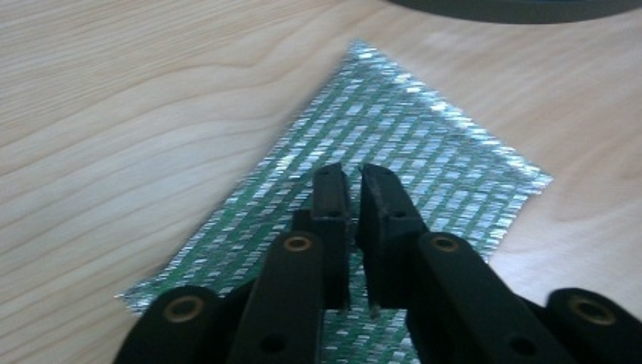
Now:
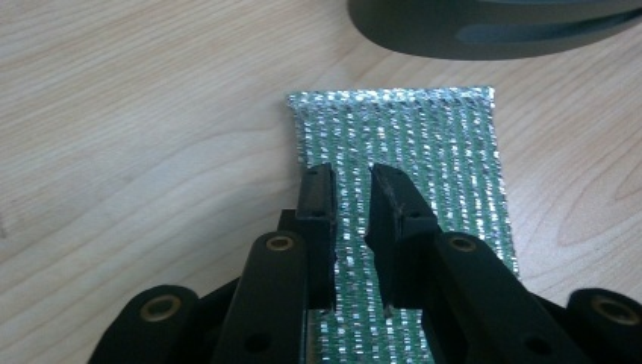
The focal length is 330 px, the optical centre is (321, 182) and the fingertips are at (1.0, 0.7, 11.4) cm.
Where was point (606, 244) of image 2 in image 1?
[607, 227]
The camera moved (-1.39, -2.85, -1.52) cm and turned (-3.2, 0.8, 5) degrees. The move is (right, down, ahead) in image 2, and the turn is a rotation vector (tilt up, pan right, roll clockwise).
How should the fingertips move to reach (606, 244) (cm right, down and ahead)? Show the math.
In image 1: (607, 227)
Lens distortion: small
Corrected for the turn = (607, 227) rotated by (3.2, -0.8, -5) degrees = (600, 184)
Parallax in y = 184 - 244 = -60 px
Pixels from centre = 184 - 182 = 2 px
Depth = (focal length * move down - pixels from centre * move ahead) / parallax = (330 * (-2.85) - 2 * (-1.52)) / (-60) = (-940.5 - (-3.04)) / (-60) = -937.46 / (-60) = 15.6 cm
Right of the camera = (x - centre x) * depth / focal length = (606 - 321) * 15.6 / 330 = 13.5 cm
Down from the camera = (y - centre y) * depth / focal length = (244 - 182) * 15.6 / 330 = 2.9 cm
Offset = (right, down, depth) - fingertips = (13.5, 2.9, 15.6) - (1.0, 0.7, 11.4) = (12.5, 2.2, 4.2) cm
Between the fingers? no
